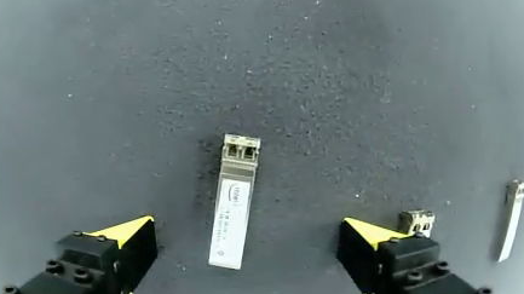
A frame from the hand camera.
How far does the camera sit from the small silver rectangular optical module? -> Close to 9.9 cm.
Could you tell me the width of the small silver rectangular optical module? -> roughly 1.4 cm
